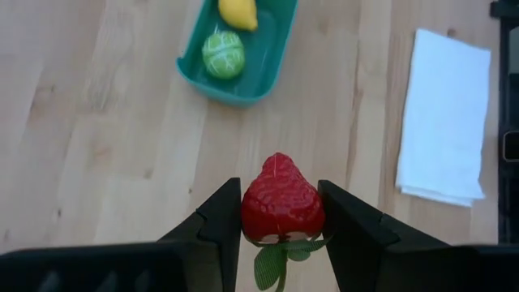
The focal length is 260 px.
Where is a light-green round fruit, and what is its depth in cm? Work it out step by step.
Pixel: (222, 49)
Endpoints: (219, 33), (228, 78)
Size in pixels = sqrt((228 - 219)^2 + (78 - 33)^2) = 46 px
True size ≈ 4.9 cm
Distance from the camera = focal length * true size / size in pixels = 260 * 4.9 / 46 = 27.7 cm
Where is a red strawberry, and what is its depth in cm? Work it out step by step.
Pixel: (281, 203)
Endpoints: (243, 201), (317, 193)
Size in pixels = sqrt((317 - 243)^2 + (201 - 193)^2) = 74 px
True size ≈ 2.6 cm
Distance from the camera = focal length * true size / size in pixels = 260 * 2.6 / 74 = 9.1 cm
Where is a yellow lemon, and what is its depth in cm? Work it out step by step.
Pixel: (231, 13)
Endpoints: (220, 15), (255, 15)
Size in pixels = 255 - 220 = 35 px
True size ≈ 4.1 cm
Distance from the camera = focal length * true size / size in pixels = 260 * 4.1 / 35 = 30.5 cm
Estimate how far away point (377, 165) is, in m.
0.345
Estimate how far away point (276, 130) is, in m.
0.328
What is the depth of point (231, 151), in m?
0.316
